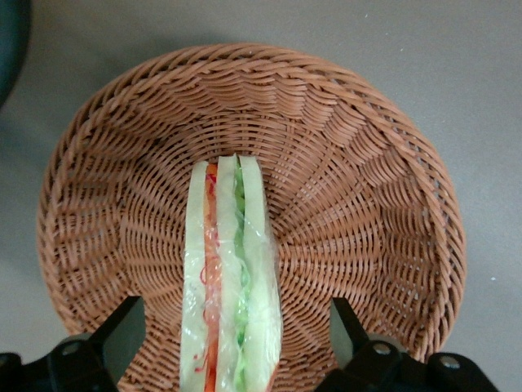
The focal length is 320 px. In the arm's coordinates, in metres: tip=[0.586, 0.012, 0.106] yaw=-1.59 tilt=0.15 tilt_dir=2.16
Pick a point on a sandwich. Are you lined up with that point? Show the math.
Sandwich: at (232, 277)
Going straight down, the gripper lands at: (243, 291)
Offset right in the picture ≈ -0.006 m
Offset up in the picture ≈ 0.006 m
Picture right, in the arm's axes = (cos(yaw), sin(yaw)) = (cos(-1.59), sin(-1.59)) = (-0.019, -1.000)
Picture up, in the arm's axes = (-sin(yaw), cos(yaw)) = (1.000, -0.019)
Move = offset right × picture right + offset up × picture up = -0.006 × (-0.019, -1.000) + 0.006 × (1.000, -0.019) = (0.006, 0.006) m
Target = tip + move = (0.586, 0.012) + (0.006, 0.006) = (0.592, 0.018) m
Distance to move = √(0.006² + 0.006²) = 0.008 m
Lined up (within 0.02 m)? 0.008 < 0.02, so yes
